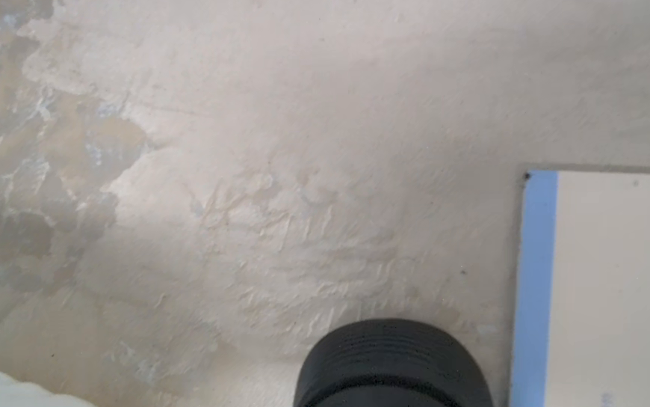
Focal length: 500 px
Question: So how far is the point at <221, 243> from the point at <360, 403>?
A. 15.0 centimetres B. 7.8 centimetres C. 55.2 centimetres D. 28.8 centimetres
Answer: B

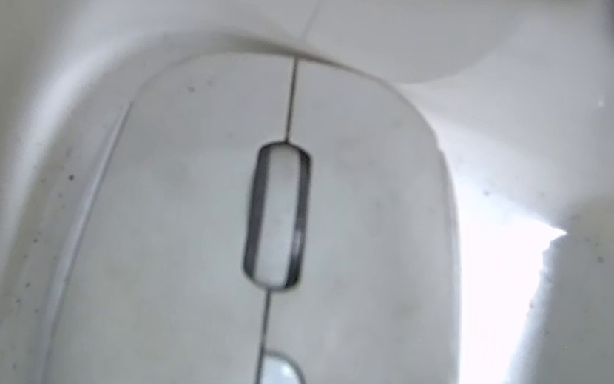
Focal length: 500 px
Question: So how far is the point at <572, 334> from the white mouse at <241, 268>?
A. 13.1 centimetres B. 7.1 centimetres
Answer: B

